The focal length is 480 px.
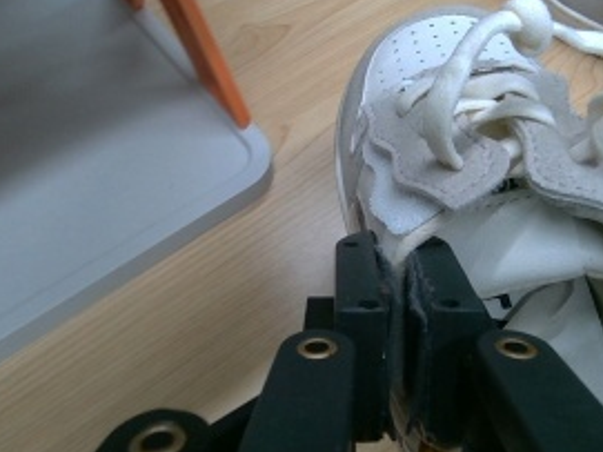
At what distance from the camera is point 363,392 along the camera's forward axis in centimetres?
7.6

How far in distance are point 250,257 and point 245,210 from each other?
2.5 centimetres

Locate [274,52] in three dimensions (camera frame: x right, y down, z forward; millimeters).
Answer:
(-15, -99, 281)

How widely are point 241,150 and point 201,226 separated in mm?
42

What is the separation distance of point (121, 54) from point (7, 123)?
6.6 cm

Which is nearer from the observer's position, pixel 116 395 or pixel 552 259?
pixel 552 259

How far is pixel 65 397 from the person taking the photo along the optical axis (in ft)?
0.63

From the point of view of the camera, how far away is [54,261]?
211 mm

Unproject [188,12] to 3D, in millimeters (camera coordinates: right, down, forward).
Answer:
(-48, -90, 212)

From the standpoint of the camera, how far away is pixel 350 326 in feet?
0.25

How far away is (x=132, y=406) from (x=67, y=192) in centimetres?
10.2

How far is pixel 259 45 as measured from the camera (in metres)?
0.28

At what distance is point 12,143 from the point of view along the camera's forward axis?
244 millimetres

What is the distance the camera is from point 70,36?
27.7cm

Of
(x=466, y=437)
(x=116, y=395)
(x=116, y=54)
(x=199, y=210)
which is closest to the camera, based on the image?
(x=466, y=437)

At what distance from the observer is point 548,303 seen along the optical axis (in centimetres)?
12.3

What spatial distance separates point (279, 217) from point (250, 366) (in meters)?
0.07

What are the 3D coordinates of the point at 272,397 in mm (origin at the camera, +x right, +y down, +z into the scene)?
(-4, 22, 61)

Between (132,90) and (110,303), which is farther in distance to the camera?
(132,90)

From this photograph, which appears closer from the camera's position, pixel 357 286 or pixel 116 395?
pixel 357 286

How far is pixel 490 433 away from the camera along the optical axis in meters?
0.07

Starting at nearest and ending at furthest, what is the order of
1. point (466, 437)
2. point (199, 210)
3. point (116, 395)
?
point (466, 437)
point (116, 395)
point (199, 210)

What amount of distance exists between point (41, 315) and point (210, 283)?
0.217 ft
